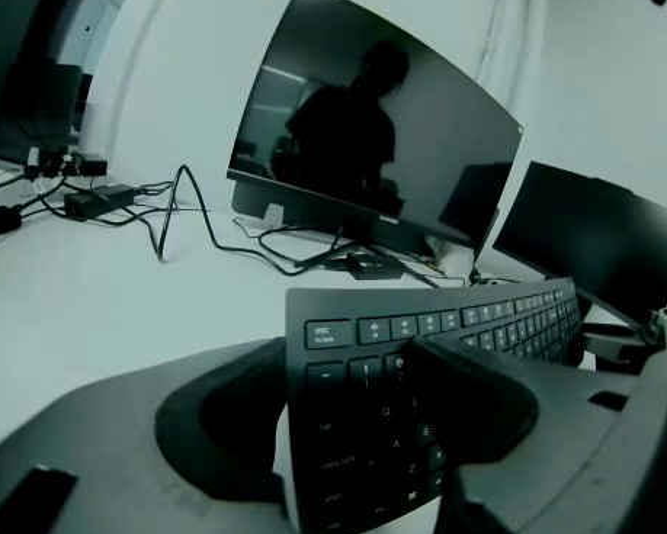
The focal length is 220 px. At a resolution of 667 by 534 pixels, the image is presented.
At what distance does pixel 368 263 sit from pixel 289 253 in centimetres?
14.3

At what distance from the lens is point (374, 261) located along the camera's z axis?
40.9 cm

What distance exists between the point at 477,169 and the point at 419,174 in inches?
6.54

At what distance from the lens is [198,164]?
0.449 metres

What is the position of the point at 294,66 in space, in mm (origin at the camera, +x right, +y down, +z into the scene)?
(-66, -307, 253)

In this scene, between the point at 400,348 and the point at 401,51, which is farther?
the point at 401,51

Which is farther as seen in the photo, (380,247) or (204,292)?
(380,247)

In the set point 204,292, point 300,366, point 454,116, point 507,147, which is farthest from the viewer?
point 507,147

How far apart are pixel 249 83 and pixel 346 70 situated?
27.9 cm

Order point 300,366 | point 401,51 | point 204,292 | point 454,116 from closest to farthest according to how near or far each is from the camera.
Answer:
1. point 300,366
2. point 204,292
3. point 401,51
4. point 454,116

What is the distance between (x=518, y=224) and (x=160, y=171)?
1.002 m

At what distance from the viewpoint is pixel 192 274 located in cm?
25.0

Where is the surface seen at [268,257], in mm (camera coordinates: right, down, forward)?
(-98, -13, 325)

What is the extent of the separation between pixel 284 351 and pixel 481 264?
0.954m

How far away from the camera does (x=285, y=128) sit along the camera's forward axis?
301 millimetres

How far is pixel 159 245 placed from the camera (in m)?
0.228

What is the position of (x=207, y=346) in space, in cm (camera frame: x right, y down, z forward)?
(-11.0, 7.1, 17.7)

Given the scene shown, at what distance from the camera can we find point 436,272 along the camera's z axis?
0.561m

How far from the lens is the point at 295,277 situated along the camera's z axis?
1.082ft

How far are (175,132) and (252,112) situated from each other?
11.56 inches

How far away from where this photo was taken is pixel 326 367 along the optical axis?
9.9 cm

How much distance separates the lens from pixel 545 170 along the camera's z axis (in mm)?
458

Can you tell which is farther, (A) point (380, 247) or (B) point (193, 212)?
(A) point (380, 247)
